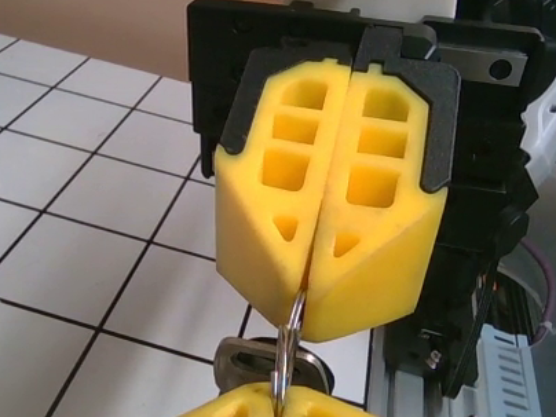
Is it the case that the surface at (555, 398) is closer to the camera than the surface at (505, 134)? Answer yes or no.
no

Estimate depth: the surface at (80, 245). Use cm. No need to be exact. Don't use digits.
forty-five centimetres

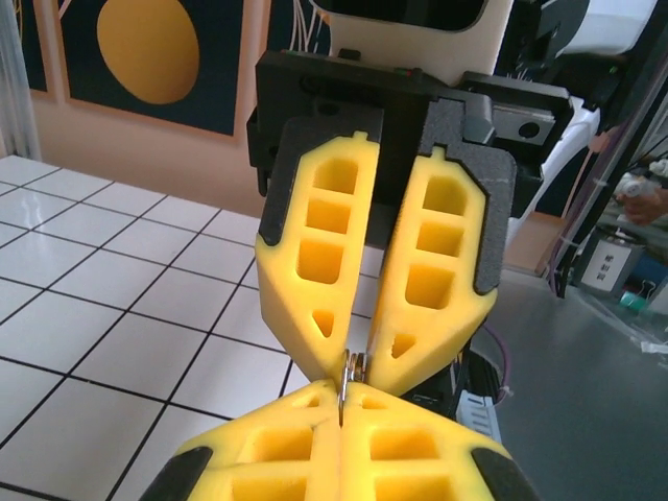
Is it the case that the thin metal strip at pixel (346, 382) is closer to the camera than the surface at (361, 80)? Answer yes or no.
yes

Estimate depth: the surface at (495, 438). Use cm. No need to be exact. Don't use digits.
forty-two centimetres

